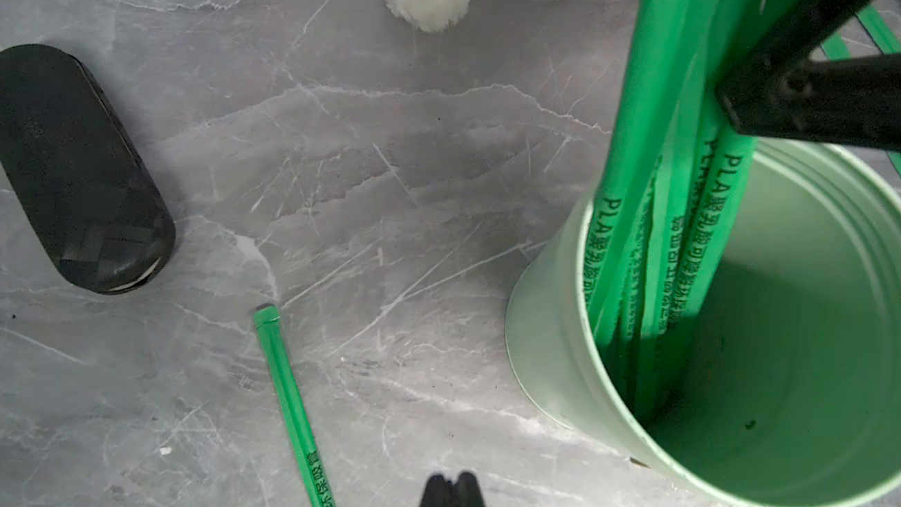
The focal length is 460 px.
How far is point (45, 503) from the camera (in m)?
0.25
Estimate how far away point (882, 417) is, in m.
0.13
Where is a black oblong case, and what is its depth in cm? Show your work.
Position in the image: (73, 166)
Edges: (8, 47), (137, 286)
Span in the image = √((137 − 8)² + (286 − 47)²) = 272 px
Physical span ≈ 16.7 cm
Depth = focal length × physical span / span in the image = 460 × 16.7 / 272 = 28.2 cm
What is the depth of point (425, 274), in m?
0.28
